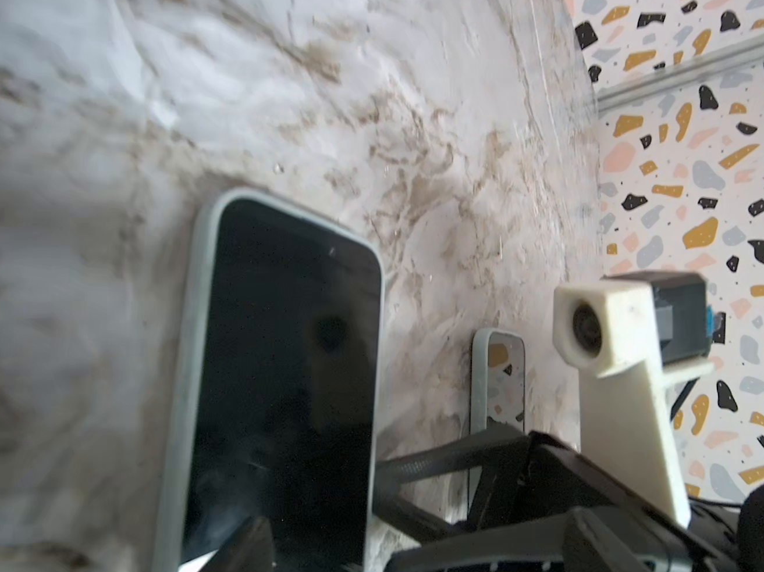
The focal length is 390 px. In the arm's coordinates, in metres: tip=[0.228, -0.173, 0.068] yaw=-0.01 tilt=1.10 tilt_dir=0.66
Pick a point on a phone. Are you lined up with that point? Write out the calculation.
Phone: at (270, 443)
Spot straight below the gripper: (281, 494)
Offset right in the picture ≈ -0.005 m
Offset up in the picture ≈ 0.016 m
Picture right, in the arm's axes = (cos(yaw), sin(yaw)) = (cos(-0.01), sin(-0.01)) = (1.000, -0.010)
Picture up, in the arm's axes = (-sin(yaw), cos(yaw)) = (0.010, 1.000)
Move = offset right * picture right + offset up * picture up = -0.005 * (1.000, -0.010) + 0.016 * (0.010, 1.000) = (-0.005, 0.016) m
New position = tip + move = (0.228, -0.173) + (-0.005, 0.016) = (0.223, -0.157) m
Distance to move = sqrt((-0.005)^2 + 0.016^2) = 0.017 m
Lined up (within 0.02 m)? 0.017 < 0.02, so yes
